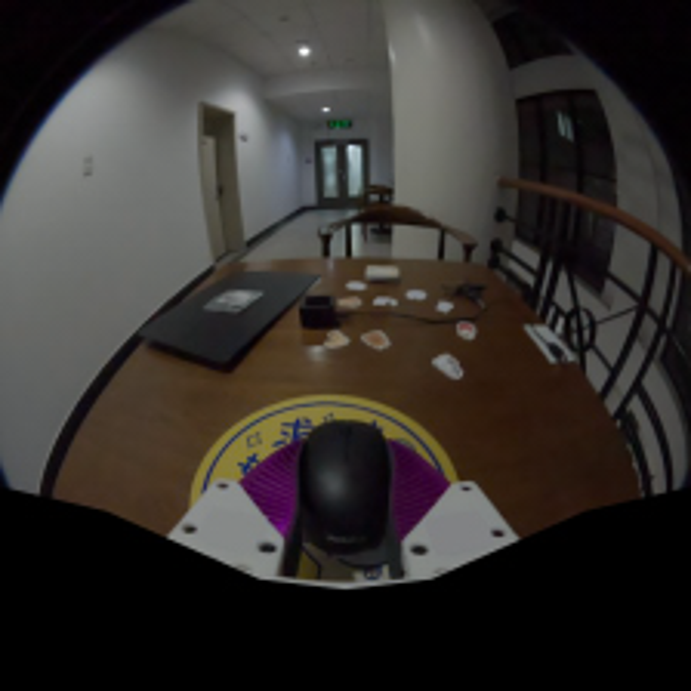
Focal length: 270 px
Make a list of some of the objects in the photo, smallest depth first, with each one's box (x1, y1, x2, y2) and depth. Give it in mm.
yellow round mouse pad: [191, 395, 457, 506]; 229 mm
white card: [432, 355, 463, 379]; 314 mm
paper sticker: [361, 330, 392, 352]; 360 mm
paper sticker: [324, 330, 352, 349]; 362 mm
small black box: [299, 296, 339, 330]; 377 mm
paper sticker: [457, 321, 478, 339]; 381 mm
black laptop: [139, 271, 321, 370]; 384 mm
white card: [435, 299, 453, 315]; 438 mm
white box: [364, 265, 401, 281]; 521 mm
wooden chair: [318, 204, 478, 262]; 1184 mm

